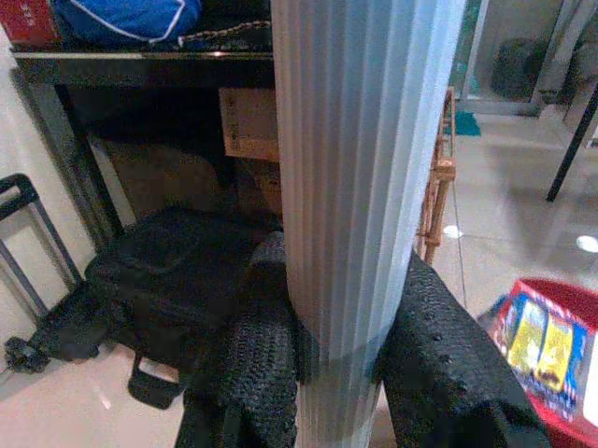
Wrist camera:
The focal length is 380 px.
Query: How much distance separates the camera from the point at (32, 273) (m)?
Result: The point at (32, 273) appears at a camera distance of 1.018 meters.
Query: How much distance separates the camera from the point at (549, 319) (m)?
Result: The point at (549, 319) appears at a camera distance of 0.593 meters.
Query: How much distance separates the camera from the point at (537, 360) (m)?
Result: The point at (537, 360) appears at a camera distance of 0.549 meters.
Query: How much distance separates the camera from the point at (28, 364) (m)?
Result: The point at (28, 364) appears at a camera distance of 0.936 meters.
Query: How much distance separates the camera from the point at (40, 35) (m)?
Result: The point at (40, 35) appears at a camera distance of 0.862 meters.
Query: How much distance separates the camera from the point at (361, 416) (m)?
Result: The point at (361, 416) appears at a camera distance of 0.088 meters.
